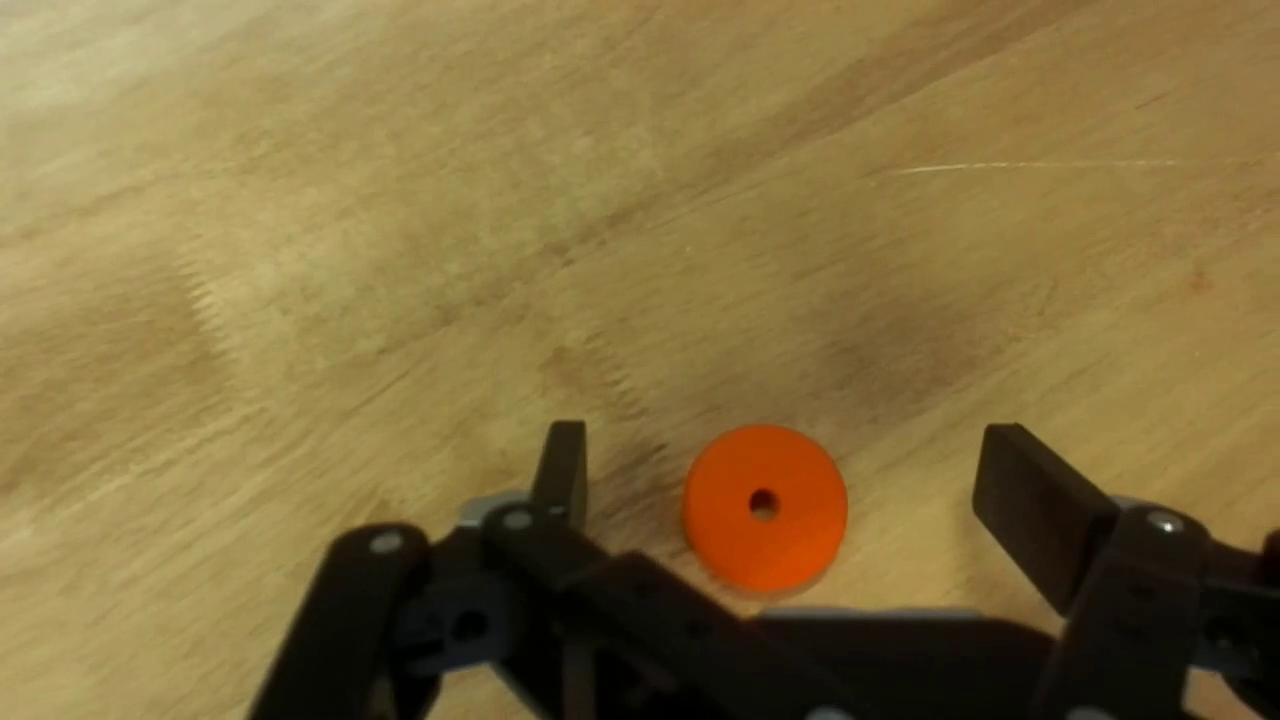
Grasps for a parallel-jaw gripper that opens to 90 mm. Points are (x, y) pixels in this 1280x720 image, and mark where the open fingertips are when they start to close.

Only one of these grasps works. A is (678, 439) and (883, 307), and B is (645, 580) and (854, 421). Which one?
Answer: B

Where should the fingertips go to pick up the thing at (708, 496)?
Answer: [[716, 390], [802, 633]]

